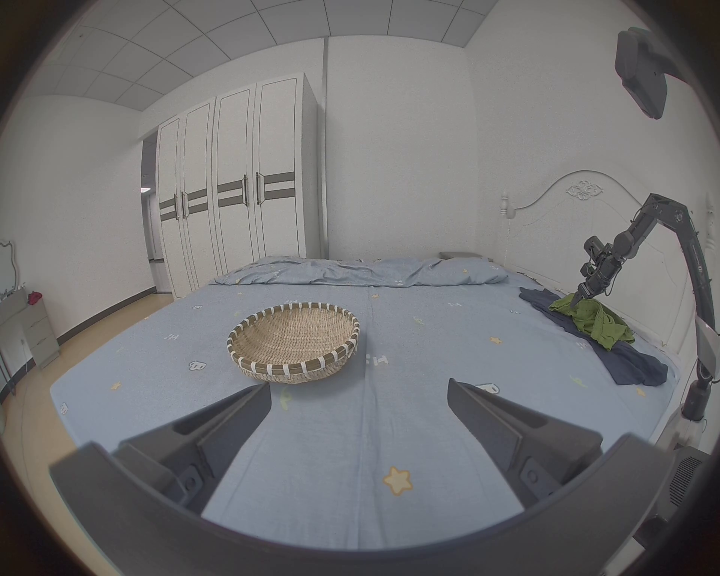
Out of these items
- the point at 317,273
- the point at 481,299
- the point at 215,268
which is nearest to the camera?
the point at 481,299

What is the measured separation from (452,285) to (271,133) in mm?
1595

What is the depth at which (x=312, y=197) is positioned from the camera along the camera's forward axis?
1542mm

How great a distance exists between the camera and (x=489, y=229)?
1540mm

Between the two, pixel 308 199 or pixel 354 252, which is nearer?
pixel 308 199

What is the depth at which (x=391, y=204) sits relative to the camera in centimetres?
177.6

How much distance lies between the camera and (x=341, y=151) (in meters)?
1.619

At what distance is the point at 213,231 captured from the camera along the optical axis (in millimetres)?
1354

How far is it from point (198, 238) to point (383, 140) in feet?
6.264

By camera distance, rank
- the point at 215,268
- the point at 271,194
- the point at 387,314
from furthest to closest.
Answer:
the point at 215,268 → the point at 271,194 → the point at 387,314

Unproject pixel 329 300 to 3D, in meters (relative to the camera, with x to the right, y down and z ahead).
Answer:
(-0.114, 0.045, 0.732)

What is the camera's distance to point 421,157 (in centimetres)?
161.7

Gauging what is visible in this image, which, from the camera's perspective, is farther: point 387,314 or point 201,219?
point 201,219

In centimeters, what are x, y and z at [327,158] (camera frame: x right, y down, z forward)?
(-31.2, -124.3, 163.6)

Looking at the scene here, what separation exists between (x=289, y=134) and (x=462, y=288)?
1.517 metres

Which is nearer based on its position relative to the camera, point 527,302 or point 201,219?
point 527,302

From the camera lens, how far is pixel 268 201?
1.290 meters

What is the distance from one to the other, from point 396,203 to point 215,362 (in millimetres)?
1848

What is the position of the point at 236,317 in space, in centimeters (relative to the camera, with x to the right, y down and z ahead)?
(-41.8, 10.0, 59.1)

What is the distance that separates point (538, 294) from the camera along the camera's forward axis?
701 mm

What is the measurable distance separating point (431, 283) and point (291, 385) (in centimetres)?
75.2

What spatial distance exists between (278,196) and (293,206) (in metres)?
0.137

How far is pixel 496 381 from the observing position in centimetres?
31.6
